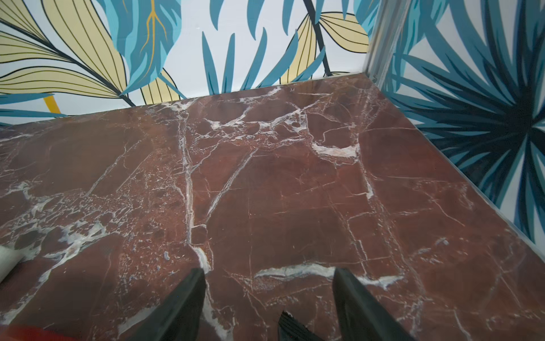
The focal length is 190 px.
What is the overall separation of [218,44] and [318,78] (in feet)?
0.73

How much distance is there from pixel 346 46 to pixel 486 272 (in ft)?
1.30

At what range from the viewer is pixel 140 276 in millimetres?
187

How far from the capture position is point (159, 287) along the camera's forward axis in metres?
0.18

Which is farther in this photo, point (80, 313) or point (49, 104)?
point (49, 104)

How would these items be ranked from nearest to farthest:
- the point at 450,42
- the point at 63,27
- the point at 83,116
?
1. the point at 450,42
2. the point at 63,27
3. the point at 83,116

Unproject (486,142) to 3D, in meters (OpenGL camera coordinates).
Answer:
(0.285, 0.030, -0.249)

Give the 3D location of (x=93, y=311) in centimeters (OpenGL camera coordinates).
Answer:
(-15.7, -12.1, -17.2)

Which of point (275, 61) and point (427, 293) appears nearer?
point (427, 293)

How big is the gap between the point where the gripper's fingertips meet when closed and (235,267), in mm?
103

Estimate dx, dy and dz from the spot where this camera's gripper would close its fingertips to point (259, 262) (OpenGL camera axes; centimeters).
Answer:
(-0.9, -3.6, -9.1)

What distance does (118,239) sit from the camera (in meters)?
0.21

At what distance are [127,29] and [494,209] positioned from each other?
563 millimetres

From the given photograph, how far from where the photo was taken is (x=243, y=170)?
262mm

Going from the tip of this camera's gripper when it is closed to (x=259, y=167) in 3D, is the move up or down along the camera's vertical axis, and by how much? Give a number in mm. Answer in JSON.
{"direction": "up", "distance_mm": 51}

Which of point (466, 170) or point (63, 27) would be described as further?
point (63, 27)

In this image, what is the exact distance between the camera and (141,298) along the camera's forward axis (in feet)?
0.57

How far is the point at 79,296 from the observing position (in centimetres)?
18.1

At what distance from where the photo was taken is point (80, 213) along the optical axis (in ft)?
0.79

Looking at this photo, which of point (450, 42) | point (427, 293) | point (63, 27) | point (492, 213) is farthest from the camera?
point (63, 27)

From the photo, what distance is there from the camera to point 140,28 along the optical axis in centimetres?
33.2

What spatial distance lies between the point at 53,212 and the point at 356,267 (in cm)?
36.2

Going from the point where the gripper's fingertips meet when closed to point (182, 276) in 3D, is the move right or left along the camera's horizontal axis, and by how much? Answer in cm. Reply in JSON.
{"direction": "left", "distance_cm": 8.3}

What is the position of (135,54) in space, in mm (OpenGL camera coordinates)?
(-247, 196, -357)

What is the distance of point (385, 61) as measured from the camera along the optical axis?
393 millimetres

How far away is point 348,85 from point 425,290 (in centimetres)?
32.6

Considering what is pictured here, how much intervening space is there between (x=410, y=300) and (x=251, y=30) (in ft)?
1.39
